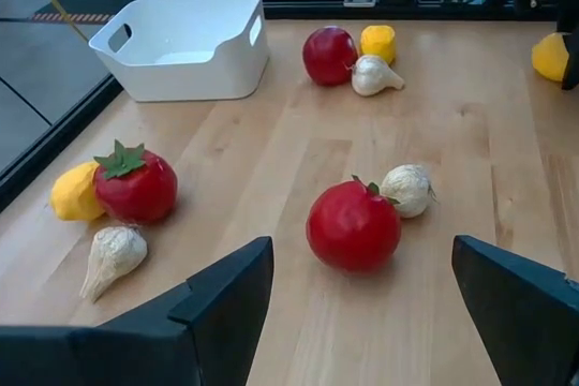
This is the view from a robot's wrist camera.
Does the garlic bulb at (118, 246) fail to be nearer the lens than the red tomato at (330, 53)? No
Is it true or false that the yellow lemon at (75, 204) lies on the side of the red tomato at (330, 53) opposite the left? False
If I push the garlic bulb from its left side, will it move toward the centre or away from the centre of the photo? Toward the centre
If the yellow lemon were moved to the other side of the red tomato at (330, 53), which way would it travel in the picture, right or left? Right
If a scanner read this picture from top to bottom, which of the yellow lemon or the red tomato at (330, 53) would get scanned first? The red tomato
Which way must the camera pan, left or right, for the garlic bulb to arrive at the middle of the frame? Left
